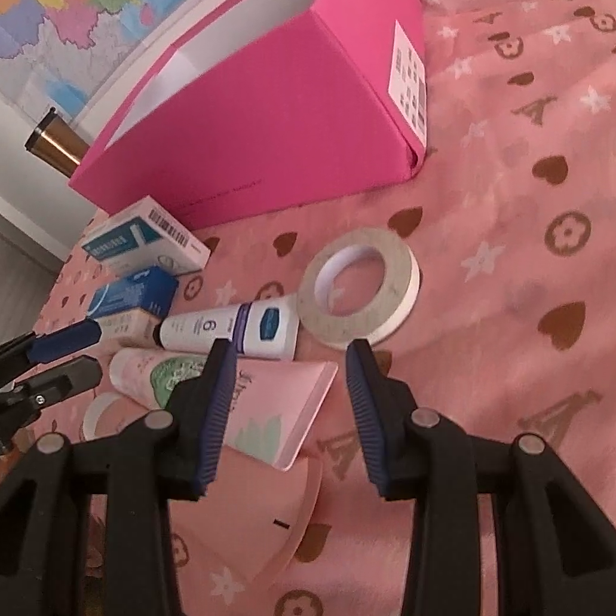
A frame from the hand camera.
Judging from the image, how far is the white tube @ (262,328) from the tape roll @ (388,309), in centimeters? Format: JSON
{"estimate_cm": 6.6}
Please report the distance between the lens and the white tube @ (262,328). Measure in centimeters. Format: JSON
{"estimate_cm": 17.9}
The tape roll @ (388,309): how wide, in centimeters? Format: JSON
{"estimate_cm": 5.7}
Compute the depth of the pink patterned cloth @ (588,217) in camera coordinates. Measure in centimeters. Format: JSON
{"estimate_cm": 11.0}
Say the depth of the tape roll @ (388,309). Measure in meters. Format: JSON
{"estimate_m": 0.142}
